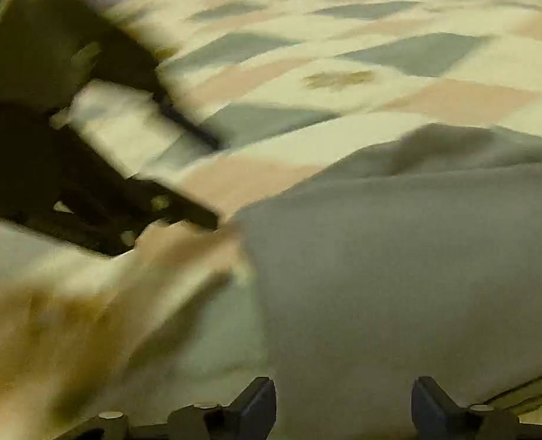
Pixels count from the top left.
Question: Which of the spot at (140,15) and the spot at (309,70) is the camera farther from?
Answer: The spot at (140,15).

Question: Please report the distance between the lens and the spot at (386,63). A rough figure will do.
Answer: Around 51 cm.

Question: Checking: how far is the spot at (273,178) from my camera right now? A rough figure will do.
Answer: Around 35 cm.

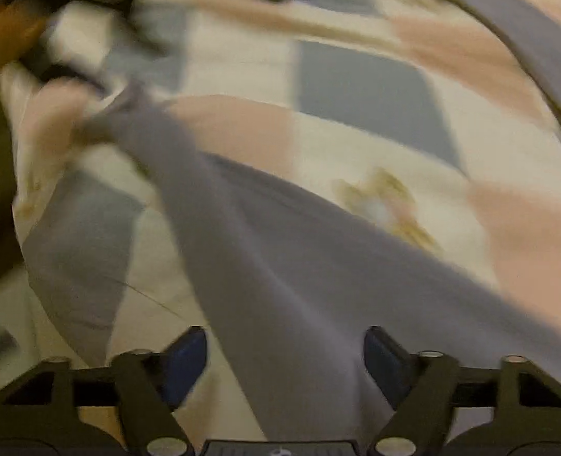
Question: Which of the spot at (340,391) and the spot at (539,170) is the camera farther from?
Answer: The spot at (539,170).

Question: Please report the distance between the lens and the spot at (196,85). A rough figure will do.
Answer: Around 34 cm.

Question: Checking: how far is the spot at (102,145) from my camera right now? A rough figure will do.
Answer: Around 34 cm.

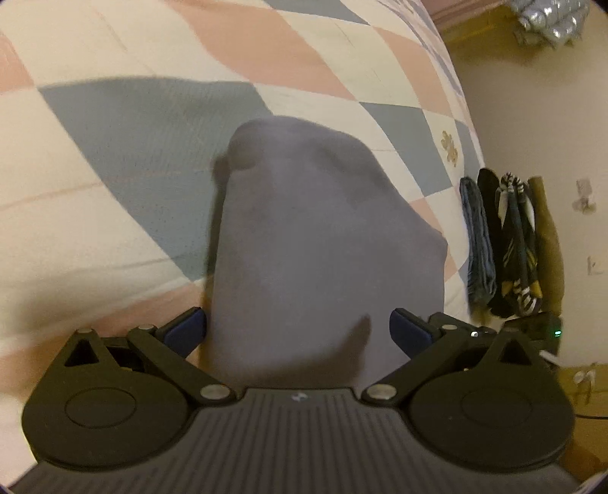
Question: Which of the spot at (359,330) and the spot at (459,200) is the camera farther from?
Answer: The spot at (459,200).

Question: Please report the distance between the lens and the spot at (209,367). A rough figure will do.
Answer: Around 12 cm.

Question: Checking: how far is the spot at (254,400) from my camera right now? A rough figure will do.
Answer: Around 6 cm.

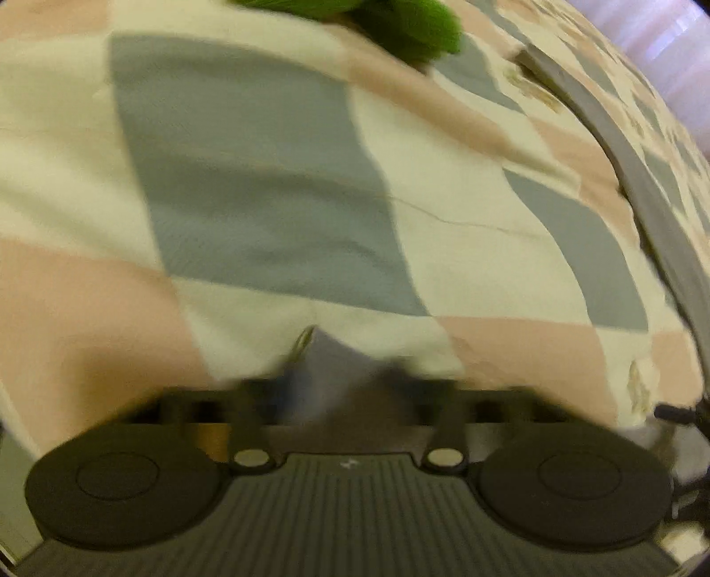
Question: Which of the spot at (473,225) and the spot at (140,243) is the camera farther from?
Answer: The spot at (473,225).

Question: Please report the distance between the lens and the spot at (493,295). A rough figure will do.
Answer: Around 18 cm.

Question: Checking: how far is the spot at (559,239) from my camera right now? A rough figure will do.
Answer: Around 22 cm.

